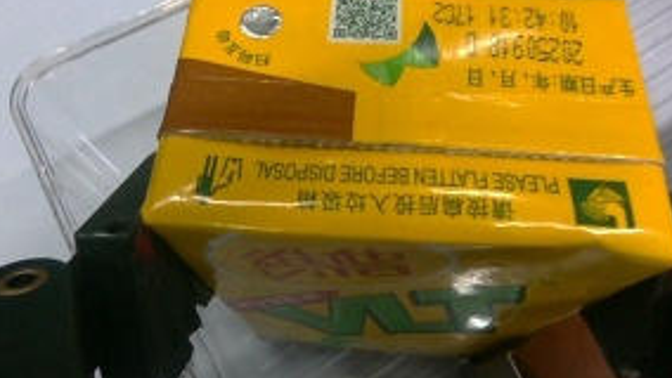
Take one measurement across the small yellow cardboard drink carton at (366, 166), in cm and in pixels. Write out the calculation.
Physical size: about 6.4 cm
Opposite edges: (158, 155), (666, 184)
Size in the image = sqrt((666 - 158)^2 + (184 - 155)^2) = 509 px
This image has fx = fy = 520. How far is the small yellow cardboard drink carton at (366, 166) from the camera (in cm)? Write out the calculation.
Distance from the camera = focal length * physical size / size in the image = 520 * 6.4 / 509 = 6.5 cm
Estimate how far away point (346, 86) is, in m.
0.070
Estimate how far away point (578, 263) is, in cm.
6.5
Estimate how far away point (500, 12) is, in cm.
7.5
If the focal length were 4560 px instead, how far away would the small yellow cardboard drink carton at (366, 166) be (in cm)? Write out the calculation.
Distance from the camera = focal length * physical size / size in the image = 4560 * 6.4 / 509 = 57.3 cm
